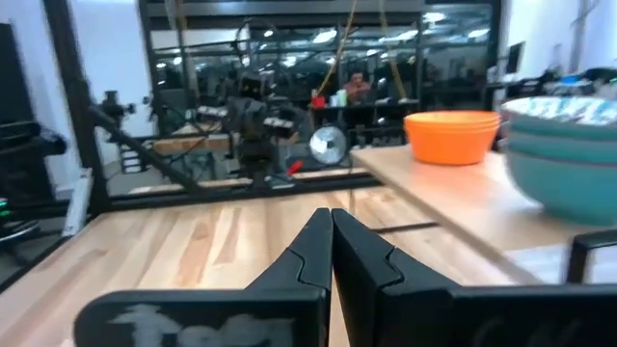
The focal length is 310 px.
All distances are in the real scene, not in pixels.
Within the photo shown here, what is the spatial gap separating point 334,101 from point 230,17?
2847 millimetres

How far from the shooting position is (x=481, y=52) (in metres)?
4.339

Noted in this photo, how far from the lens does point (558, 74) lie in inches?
155.45

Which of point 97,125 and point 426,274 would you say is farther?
point 97,125

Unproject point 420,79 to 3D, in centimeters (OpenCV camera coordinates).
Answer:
(166.8, -133.9, 452.6)

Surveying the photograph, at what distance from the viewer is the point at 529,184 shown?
23.9 centimetres

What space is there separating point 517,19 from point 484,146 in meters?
4.988

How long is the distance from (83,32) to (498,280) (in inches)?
193.38

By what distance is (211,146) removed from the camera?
1748 mm

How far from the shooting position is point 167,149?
170.8cm

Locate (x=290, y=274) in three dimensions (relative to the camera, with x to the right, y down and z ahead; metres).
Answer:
(-0.003, 0.020, 0.062)

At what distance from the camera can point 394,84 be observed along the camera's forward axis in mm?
4557

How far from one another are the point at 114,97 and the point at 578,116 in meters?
2.160

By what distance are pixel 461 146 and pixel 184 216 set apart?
554 millimetres

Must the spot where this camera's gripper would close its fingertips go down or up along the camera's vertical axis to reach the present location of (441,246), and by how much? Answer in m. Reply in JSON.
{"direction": "down", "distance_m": 0.101}

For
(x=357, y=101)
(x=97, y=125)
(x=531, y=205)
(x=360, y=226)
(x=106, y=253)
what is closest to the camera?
(x=360, y=226)

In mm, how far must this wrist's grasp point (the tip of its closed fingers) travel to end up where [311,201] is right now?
610

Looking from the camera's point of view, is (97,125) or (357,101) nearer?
(97,125)

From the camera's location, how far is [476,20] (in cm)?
429.6

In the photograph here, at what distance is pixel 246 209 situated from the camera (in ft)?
2.272

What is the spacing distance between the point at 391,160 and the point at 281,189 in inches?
14.51

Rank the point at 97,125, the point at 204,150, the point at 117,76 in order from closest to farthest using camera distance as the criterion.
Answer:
the point at 97,125
the point at 204,150
the point at 117,76

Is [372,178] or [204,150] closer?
[372,178]

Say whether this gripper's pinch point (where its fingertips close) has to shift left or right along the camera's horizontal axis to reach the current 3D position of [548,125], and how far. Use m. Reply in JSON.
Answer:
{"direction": "right", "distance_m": 0.157}

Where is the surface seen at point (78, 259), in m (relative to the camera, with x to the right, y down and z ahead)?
(-0.379, 0.147, 0.515)

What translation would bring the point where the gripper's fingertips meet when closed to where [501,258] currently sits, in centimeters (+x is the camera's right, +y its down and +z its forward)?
(11.7, 3.8, 9.2)

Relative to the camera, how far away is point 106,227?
63.6cm
